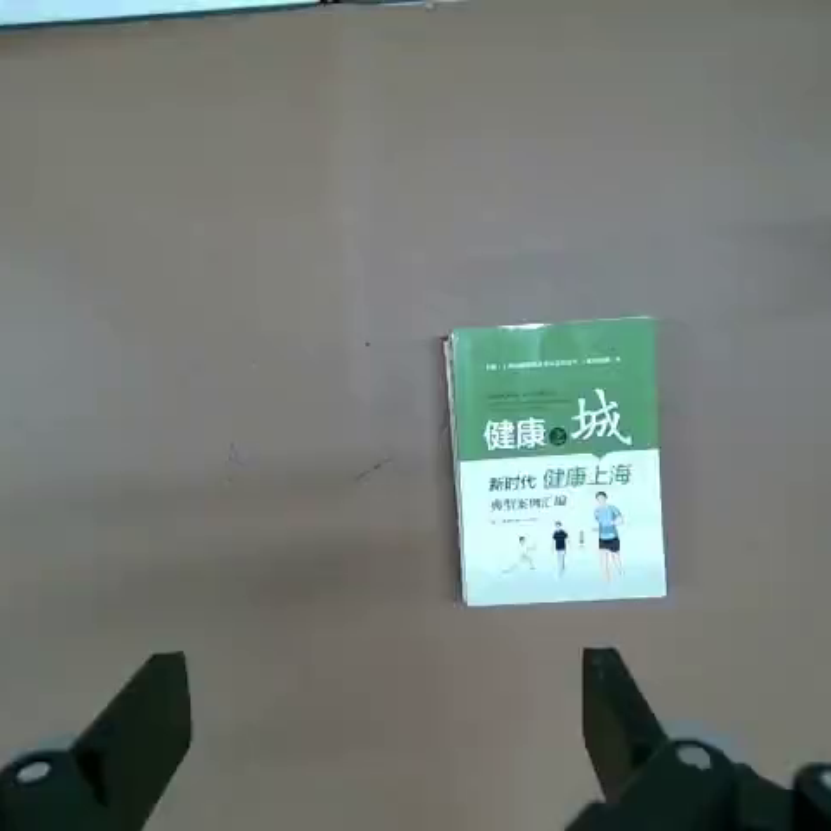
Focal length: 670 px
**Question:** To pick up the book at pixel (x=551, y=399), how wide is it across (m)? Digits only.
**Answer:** 0.173

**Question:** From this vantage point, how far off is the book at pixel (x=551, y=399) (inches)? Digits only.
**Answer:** 22.3

